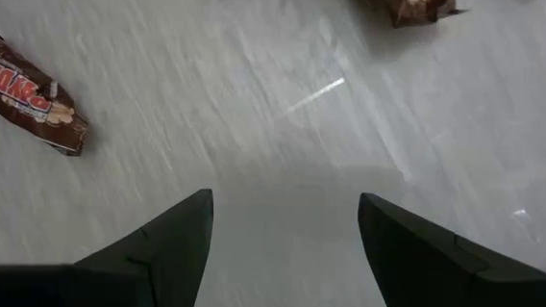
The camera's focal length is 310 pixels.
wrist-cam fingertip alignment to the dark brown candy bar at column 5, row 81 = 15.1 cm left and 3.1 cm up
